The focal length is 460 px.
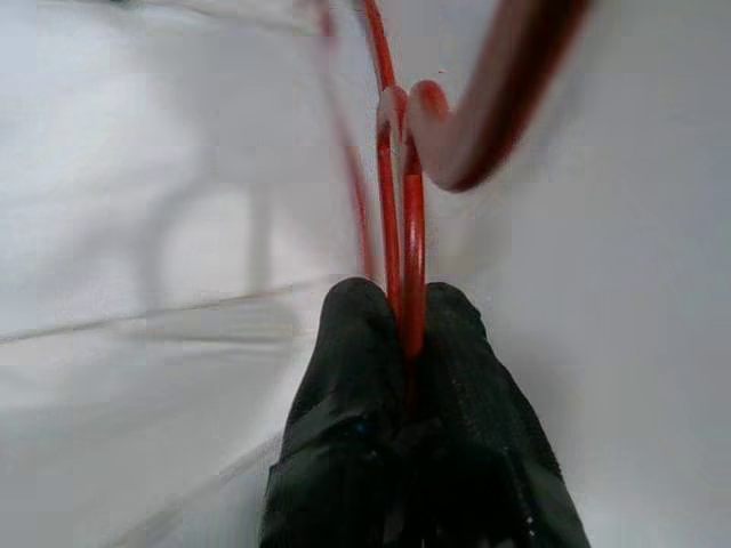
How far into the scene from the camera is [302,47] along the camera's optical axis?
208mm

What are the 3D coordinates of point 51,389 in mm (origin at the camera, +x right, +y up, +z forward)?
(-87, -33, 129)

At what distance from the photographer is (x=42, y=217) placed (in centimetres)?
14.9

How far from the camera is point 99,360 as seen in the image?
0.135m

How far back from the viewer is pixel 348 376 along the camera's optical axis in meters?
0.066

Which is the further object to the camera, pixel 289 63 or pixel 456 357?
pixel 289 63

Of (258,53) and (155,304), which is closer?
(155,304)

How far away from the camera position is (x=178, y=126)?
0.580 feet

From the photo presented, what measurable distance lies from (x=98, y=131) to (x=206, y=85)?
4.5 cm

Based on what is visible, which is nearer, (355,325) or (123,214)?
(355,325)

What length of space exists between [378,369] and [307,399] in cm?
1.1

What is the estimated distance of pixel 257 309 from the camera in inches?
6.02

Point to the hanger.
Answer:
(402, 240)

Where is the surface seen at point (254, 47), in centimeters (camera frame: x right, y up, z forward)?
(-4.9, 9.8, 20.3)

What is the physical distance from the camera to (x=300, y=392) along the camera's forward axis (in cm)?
6.9

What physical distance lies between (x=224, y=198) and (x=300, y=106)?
2.15 inches

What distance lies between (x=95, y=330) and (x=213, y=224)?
50 mm

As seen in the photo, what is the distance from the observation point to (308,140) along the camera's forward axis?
0.187 metres
